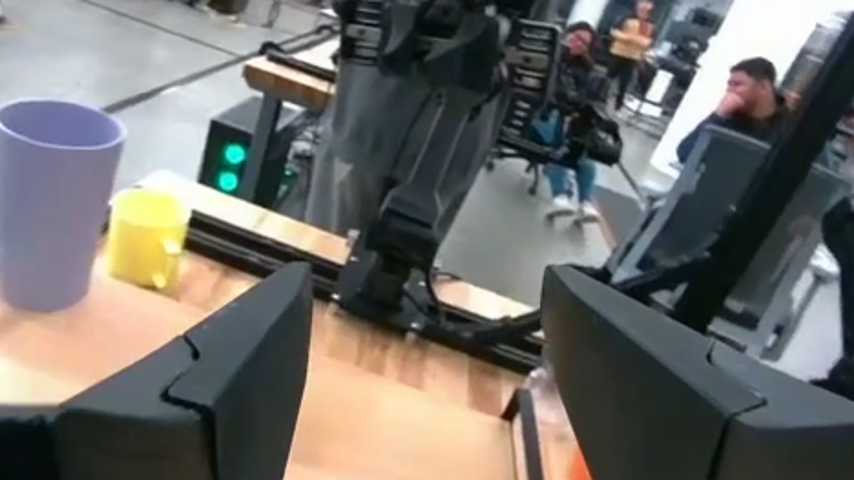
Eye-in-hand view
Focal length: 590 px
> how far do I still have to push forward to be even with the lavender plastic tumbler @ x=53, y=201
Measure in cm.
24.4
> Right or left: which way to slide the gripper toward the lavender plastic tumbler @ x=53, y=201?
left
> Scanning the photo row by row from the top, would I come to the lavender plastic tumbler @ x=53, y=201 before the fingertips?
yes
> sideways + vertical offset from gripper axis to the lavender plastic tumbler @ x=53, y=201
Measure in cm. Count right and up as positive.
(-21.6, -7.6)
